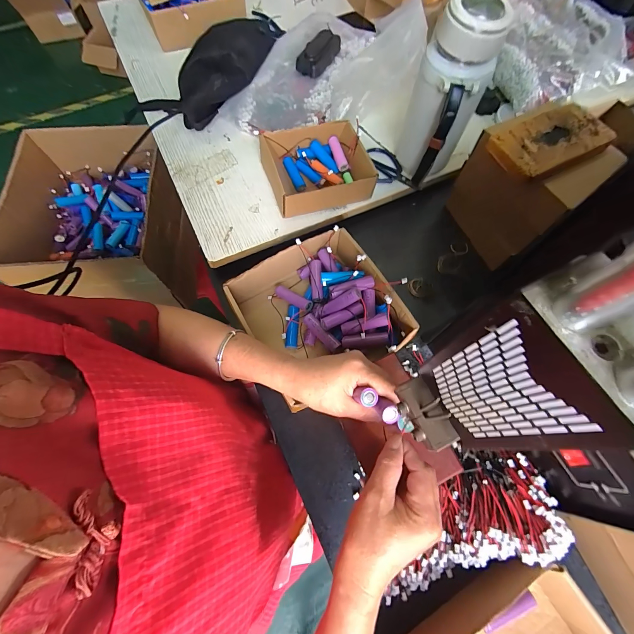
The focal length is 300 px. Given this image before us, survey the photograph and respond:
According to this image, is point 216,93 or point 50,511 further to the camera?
point 216,93

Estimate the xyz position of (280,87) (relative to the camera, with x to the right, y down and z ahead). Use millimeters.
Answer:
(-70, -434, 572)

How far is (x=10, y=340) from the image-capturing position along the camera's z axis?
0.191m

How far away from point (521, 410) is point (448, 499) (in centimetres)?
27.0

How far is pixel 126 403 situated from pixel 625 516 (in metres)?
0.424

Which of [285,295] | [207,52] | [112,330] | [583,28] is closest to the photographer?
[112,330]

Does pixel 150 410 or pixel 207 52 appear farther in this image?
pixel 207 52

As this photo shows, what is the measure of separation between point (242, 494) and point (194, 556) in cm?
5.9

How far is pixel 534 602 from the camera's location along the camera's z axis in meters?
0.333

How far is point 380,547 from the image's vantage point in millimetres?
230

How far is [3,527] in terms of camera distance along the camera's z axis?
0.130m

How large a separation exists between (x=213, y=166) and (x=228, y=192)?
67mm

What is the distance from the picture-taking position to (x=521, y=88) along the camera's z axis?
571 mm

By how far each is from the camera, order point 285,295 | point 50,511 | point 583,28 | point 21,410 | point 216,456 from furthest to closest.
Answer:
point 583,28, point 285,295, point 216,456, point 21,410, point 50,511

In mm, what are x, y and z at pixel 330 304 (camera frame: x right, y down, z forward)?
(19, -18, 428)

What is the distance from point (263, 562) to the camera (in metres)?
0.253

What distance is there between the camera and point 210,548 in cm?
21.5

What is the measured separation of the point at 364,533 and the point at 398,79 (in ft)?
2.123

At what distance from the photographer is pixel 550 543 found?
31.1cm

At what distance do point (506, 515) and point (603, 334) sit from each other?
313mm

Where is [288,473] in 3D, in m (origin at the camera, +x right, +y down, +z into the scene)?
(-0.036, 0.202, 0.391)

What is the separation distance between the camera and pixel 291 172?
0.542 meters

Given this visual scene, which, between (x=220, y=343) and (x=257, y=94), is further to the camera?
(x=257, y=94)
